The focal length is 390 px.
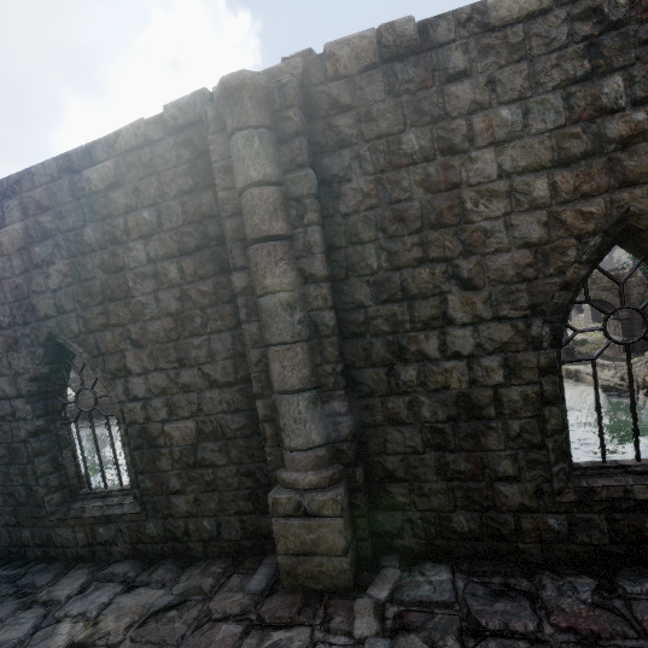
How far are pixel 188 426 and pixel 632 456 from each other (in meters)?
21.6

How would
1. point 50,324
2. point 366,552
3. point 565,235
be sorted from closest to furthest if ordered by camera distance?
point 565,235 → point 366,552 → point 50,324

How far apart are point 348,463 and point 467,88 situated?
4.90m

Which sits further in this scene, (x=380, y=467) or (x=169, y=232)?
(x=169, y=232)

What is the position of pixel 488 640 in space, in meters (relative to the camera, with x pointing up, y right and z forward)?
(-3.31, 1.71, 3.94)

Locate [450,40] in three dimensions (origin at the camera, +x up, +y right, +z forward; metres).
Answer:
(3.33, 1.48, 4.82)

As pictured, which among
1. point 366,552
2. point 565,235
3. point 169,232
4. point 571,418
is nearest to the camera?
point 565,235

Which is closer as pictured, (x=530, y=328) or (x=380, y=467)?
(x=530, y=328)

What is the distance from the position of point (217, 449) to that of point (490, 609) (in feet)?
13.5

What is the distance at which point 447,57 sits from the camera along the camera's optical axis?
191 inches

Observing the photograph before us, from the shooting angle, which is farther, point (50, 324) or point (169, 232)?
point (50, 324)

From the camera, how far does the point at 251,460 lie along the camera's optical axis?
5.83 meters

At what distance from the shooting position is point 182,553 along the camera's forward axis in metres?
6.22

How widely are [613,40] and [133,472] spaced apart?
8.59 m

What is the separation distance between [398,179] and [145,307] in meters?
4.18

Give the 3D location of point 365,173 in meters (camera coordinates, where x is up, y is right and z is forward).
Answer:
(1.94, 0.52, 5.16)

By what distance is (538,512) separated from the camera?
16.1 feet

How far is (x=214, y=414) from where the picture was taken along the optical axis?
5895 millimetres

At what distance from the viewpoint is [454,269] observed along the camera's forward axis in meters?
4.99

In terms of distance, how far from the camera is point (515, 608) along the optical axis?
169 inches

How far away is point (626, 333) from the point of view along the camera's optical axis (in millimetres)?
31163

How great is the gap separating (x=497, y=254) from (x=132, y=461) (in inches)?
250

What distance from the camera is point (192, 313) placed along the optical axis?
5.83 metres
